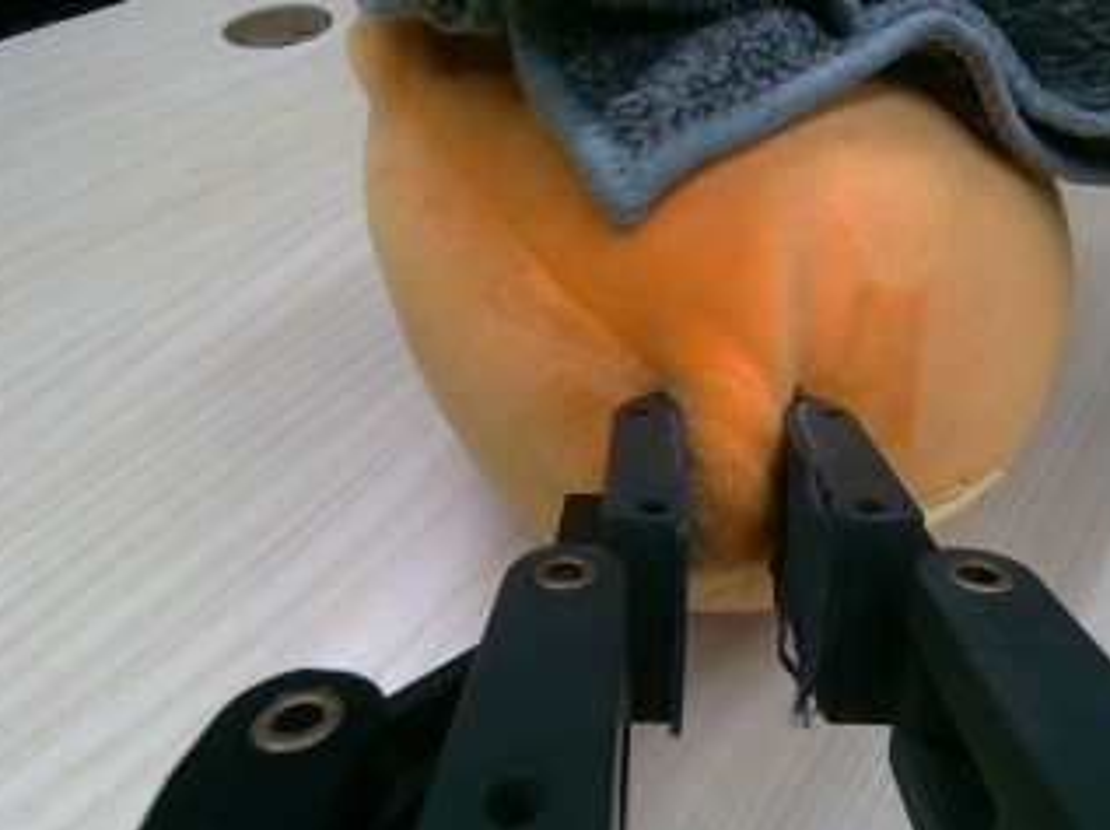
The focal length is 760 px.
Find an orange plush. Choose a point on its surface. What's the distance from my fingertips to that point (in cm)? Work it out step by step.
Where the fingertips would meet: pixel (731, 463), depth ≈ 11.2 cm
Orange plush: pixel (845, 271), depth ≈ 9.5 cm
Ahead = object depth - fingertip depth = 9.5 - 11.2 = -1.7 cm
Right of the fingertips ≈ 1.3 cm
Down from the fingertips ≈ -2.5 cm
Straight-line distance = √(ahead² + right² + down²) = √((-1.7)² + 1.3² + (-2.5)²) = 3.3 cm
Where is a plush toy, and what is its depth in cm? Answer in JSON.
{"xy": [716, 204], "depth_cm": 11.0}
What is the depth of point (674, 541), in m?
0.073
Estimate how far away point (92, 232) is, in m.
0.251
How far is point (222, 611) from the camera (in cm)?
16.4
